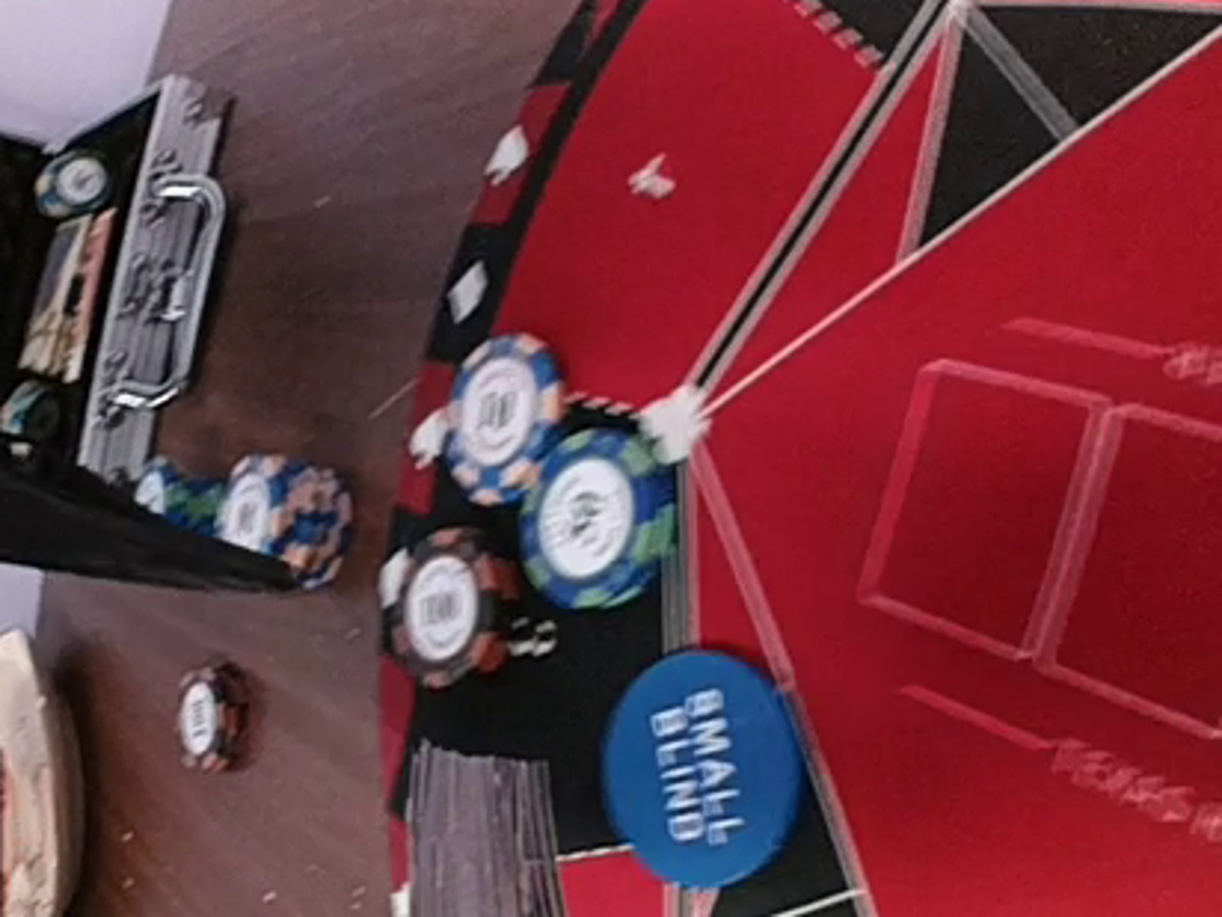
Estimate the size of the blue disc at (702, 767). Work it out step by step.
True size ≈ 4.9 cm
Edge pixels: (702, 651), (702, 888)
Apparent size = 888 - 651 = 237 px
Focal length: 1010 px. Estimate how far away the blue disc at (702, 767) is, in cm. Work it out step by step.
Depth = focal length · true size / apparent size = 1010 · 4.9 / 237 = 20.9 cm
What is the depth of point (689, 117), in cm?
21.8
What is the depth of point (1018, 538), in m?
0.16
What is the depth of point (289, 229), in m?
0.37
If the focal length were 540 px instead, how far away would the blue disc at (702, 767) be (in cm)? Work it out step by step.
Depth = focal length · true size / apparent size = 540 · 4.9 / 237 = 11.2 cm
